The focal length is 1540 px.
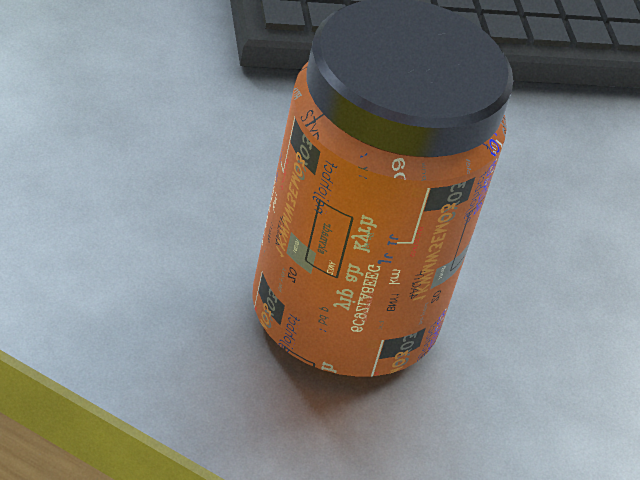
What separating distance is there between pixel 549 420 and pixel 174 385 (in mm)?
126

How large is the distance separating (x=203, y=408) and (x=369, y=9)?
0.450 feet

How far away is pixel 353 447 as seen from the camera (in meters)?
0.493

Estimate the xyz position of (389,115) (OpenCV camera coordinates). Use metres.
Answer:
(0.020, -0.035, 0.436)

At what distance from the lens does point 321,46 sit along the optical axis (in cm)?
45.2

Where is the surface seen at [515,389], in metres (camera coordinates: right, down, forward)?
(0.066, 0.051, 0.524)

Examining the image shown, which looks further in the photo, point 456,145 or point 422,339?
point 422,339

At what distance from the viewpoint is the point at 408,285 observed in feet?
1.575

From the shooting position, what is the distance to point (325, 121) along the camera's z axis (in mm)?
453

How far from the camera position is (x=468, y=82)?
0.452 metres

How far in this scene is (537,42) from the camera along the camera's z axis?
2.118 ft

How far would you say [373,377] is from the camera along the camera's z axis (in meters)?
0.516

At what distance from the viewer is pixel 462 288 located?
554 millimetres

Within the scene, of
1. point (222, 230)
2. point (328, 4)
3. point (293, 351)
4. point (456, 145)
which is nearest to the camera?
point (456, 145)

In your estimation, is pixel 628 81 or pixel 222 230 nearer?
pixel 222 230

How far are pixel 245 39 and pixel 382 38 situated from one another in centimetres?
16.4

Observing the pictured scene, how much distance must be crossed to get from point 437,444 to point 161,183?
146 millimetres

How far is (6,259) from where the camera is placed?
52.6 cm

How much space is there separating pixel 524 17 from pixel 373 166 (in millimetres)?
236

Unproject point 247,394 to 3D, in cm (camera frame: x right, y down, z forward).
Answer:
(-2.4, 5.0, 50.1)

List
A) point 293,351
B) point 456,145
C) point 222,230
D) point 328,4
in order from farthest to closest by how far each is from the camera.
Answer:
1. point 328,4
2. point 222,230
3. point 293,351
4. point 456,145

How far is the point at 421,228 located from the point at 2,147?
182 millimetres

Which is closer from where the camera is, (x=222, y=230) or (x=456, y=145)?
(x=456, y=145)
